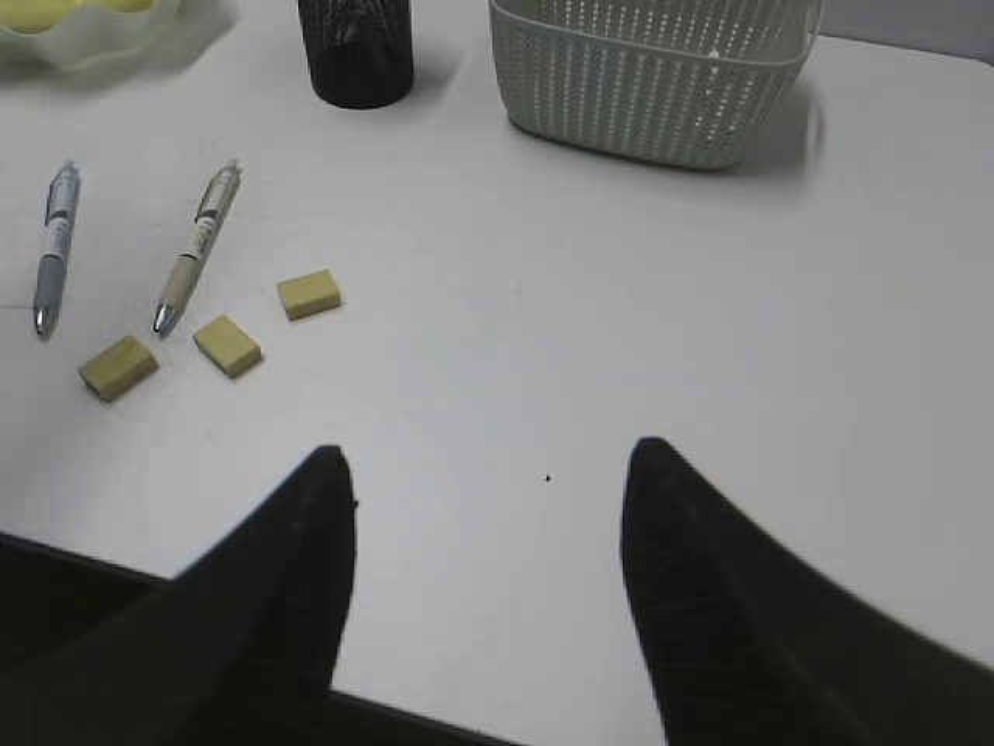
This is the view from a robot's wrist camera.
Operator: In this photo, with respect to the small yellowish eraser near (233, 350), does the basket near (663, 81) appear left or right? Format: JSON
Robot: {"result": "right"}
Operator: From the camera's view, compared with the basket near (663, 81), is the pen holder near (357, 39) right or left? Format: JSON
Robot: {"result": "left"}
Operator: Image-space vertical direction needed to move the small yellowish eraser near (233, 350) onto the basket near (663, 81): up or down? Format: JSON
Robot: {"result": "up"}
Operator: is the small yellowish eraser near (233, 350) less than 4 cm across
Format: JSON
Robot: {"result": true}
Operator: Ignoring left and right, is the pen holder near (357, 39) up or down from the small yellowish eraser near (233, 350) in the picture? Format: JSON
Robot: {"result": "up"}
